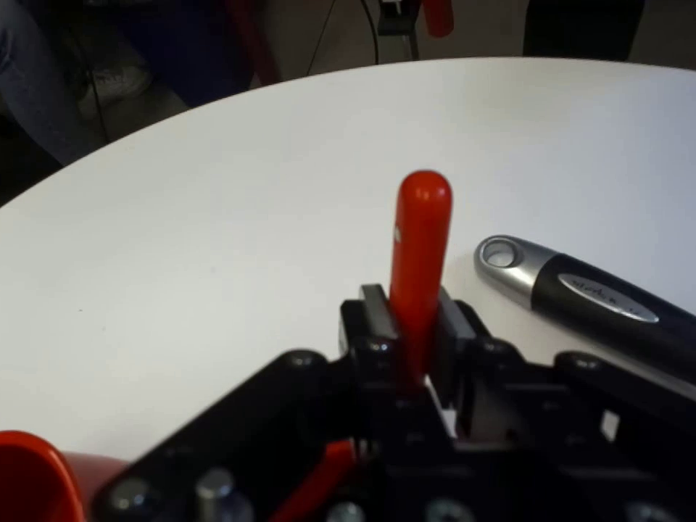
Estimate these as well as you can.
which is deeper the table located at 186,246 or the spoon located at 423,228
The table
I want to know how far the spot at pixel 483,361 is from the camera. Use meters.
0.126 m
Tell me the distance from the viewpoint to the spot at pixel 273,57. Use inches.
52.0 in
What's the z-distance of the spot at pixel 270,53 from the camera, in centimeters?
130.0 cm
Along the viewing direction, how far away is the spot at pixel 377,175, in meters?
0.309 m
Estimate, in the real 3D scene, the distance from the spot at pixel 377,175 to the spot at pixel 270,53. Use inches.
43.9 in
